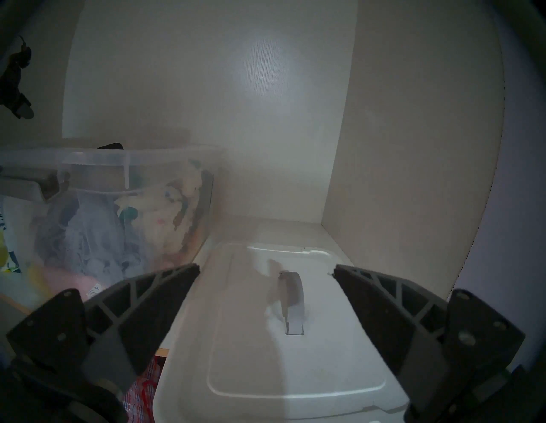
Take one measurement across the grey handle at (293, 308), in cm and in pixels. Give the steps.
True span ~ 9.5 cm
Edges: (289, 271), (297, 334)
Span in pixels = sqrt((297 - 289)**2 + (334 - 271)**2) = 64 px
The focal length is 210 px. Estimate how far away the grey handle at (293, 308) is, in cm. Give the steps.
Distance from the camera = focal length * true span / span in pixels = 210 * 9.5 / 64 = 31.2 cm
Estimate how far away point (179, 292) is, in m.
0.088
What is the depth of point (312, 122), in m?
0.650
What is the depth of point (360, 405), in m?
0.175
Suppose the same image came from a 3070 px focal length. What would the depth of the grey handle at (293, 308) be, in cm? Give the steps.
Distance from the camera = focal length * true span / span in pixels = 3070 * 9.5 / 64 = 455.7 cm
